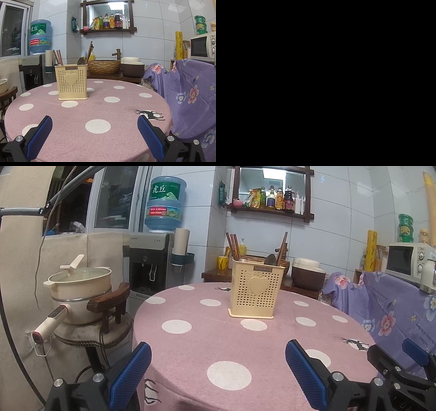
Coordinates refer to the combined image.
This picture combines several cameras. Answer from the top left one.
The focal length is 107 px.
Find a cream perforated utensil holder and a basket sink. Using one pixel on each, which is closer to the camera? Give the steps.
Cream perforated utensil holder: pixel (71, 81), depth: about 45.4 cm
Basket sink: pixel (104, 66), depth: about 104.2 cm
Comparison: 45.4 < 104.2
Closer to the camera: cream perforated utensil holder
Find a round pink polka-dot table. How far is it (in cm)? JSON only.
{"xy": [94, 105], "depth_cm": 42.2}
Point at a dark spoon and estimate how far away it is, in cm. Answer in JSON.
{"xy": [80, 60], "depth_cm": 48.3}
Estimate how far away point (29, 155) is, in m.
0.054
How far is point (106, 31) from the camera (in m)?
1.302
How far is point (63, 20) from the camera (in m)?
1.056
